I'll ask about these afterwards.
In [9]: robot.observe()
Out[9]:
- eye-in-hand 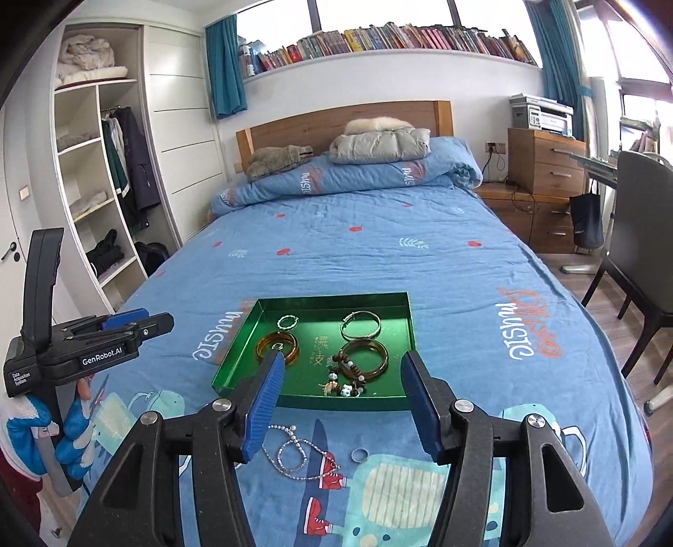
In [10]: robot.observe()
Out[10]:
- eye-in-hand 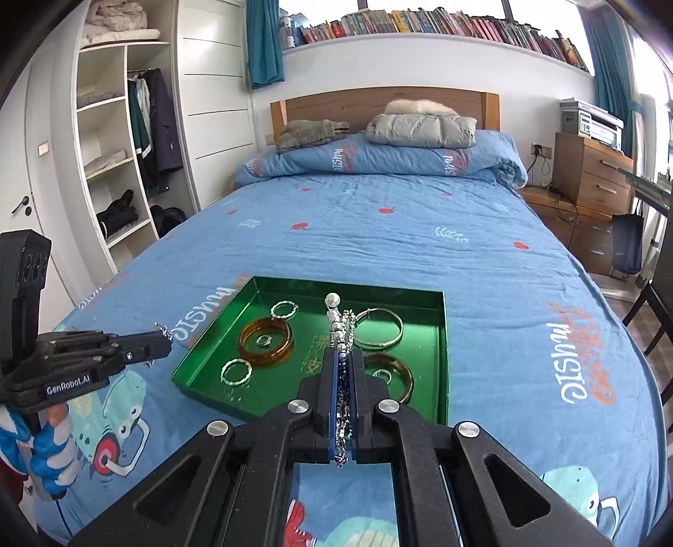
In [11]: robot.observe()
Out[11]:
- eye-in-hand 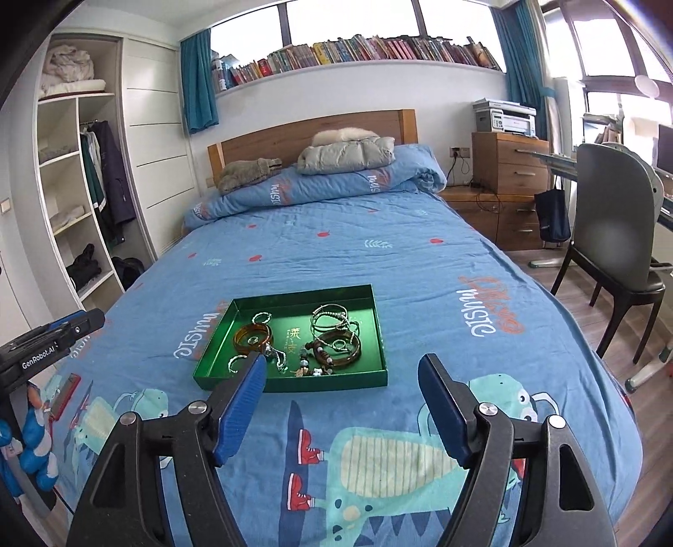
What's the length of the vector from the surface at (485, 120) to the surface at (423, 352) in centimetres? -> 180.3 centimeters.
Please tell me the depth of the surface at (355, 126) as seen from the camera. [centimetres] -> 155.7 centimeters.
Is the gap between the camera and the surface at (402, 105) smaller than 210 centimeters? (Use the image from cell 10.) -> Yes.
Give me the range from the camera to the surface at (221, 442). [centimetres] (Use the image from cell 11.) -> 6.3 centimeters.
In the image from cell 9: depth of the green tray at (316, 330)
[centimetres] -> 45.6 centimeters.
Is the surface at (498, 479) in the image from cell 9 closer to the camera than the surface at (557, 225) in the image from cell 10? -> Yes.
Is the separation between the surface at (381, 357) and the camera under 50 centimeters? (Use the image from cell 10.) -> Yes.
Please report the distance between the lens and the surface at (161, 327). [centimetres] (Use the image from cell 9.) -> 19.0 centimeters.
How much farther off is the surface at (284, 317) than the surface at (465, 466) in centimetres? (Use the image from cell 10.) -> 31.8 centimeters.
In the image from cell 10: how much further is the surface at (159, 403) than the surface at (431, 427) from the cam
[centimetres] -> 18.6 centimeters.
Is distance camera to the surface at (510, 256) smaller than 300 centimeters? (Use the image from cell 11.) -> Yes.
